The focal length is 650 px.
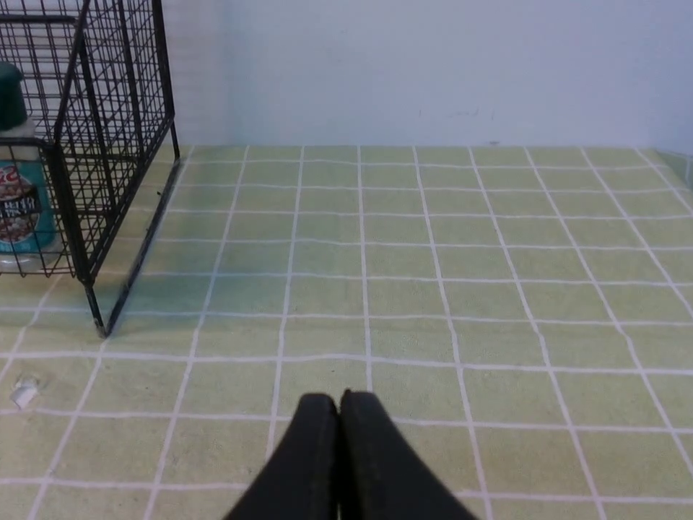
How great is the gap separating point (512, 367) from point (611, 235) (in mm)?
165

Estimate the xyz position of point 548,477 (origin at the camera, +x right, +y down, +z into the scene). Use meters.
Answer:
(0.090, 0.097, 0.296)

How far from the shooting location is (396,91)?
0.55 metres

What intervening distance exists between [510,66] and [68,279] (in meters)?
0.38

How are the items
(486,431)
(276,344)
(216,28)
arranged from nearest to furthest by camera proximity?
1. (486,431)
2. (276,344)
3. (216,28)

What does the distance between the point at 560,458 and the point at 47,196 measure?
28.8cm

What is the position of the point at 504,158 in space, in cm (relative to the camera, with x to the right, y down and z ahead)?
(13.2, -8.5, 55.8)

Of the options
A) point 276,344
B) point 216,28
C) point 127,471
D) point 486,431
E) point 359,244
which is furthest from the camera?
point 216,28

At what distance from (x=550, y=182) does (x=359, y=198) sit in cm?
15.4

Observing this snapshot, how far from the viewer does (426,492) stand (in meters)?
0.08

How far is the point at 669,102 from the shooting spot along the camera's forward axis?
0.56m

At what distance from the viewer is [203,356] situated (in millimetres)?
350

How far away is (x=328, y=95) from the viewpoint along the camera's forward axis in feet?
1.80

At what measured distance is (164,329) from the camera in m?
0.37

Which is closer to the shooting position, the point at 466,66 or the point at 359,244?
the point at 359,244

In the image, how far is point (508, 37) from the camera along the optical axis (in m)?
0.53

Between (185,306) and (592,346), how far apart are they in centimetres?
23.3

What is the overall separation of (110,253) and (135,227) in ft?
0.11

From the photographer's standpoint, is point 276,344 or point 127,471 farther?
point 276,344

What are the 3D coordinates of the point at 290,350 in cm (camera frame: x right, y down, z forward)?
(-3.1, 5.0, 35.6)

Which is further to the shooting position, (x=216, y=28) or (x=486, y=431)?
(x=216, y=28)

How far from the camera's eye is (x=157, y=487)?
281 mm

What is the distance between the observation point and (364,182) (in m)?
0.52
